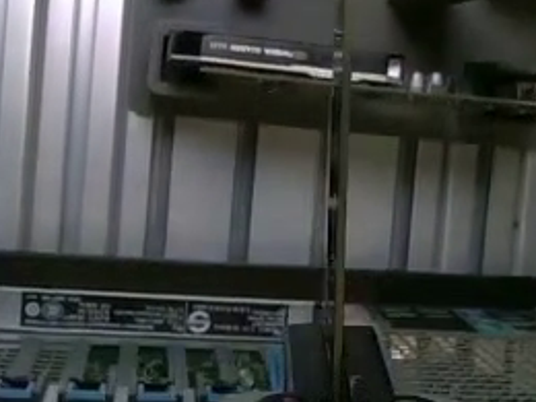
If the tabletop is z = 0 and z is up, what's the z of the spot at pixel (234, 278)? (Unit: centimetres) 1.6
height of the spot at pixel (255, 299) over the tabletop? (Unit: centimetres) 1.6
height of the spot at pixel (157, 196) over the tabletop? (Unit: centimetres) 0.0
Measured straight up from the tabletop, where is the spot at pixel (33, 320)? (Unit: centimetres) 1.5
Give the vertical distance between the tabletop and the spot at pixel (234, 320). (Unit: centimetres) 1.7
